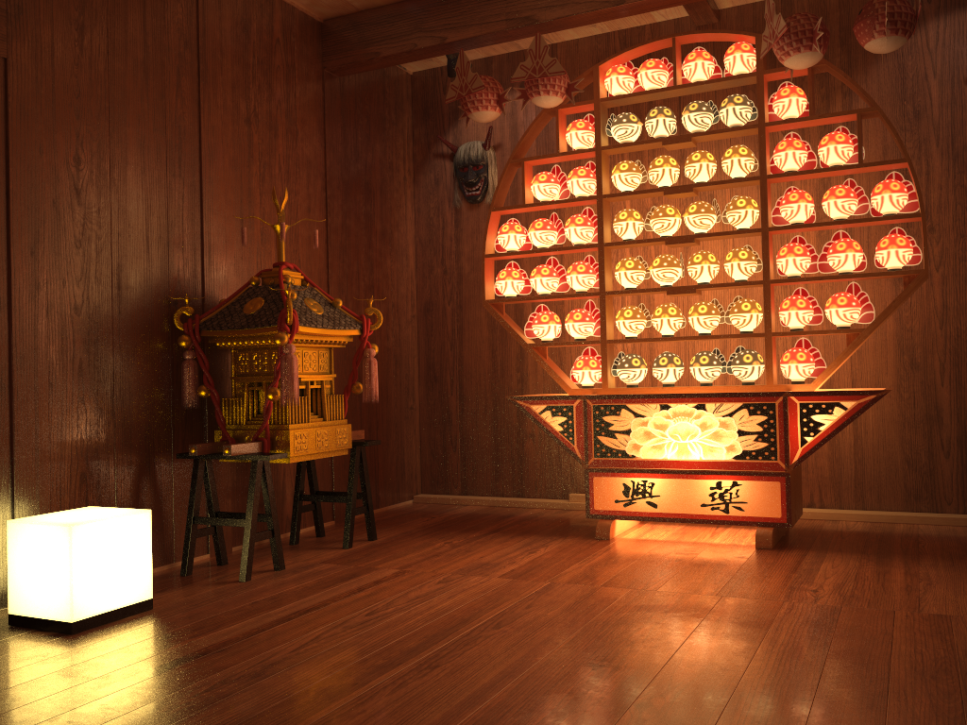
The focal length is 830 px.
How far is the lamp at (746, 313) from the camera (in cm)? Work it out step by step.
Endpoints: (729, 303), (761, 322)
True size ≈ 15.8 cm
Size in the image = √((761 - 729)² + (322 - 303)²) = 37 px
Depth = focal length · true size / size in the image = 830 · 15.8 / 37 = 354.4 cm
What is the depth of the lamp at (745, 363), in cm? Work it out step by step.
Endpoints: (730, 354), (761, 375)
True size ≈ 15.8 cm
Size in the image = √((761 - 730)² + (375 - 354)²) = 37 px
Depth = focal length · true size / size in the image = 830 · 15.8 / 37 = 354.4 cm
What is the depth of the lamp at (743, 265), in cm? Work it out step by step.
Endpoints: (726, 273), (757, 252)
True size ≈ 15.9 cm
Size in the image = √((757 - 726)² + (273 - 252)²) = 37 px
Depth = focal length · true size / size in the image = 830 · 15.9 / 37 = 356.7 cm
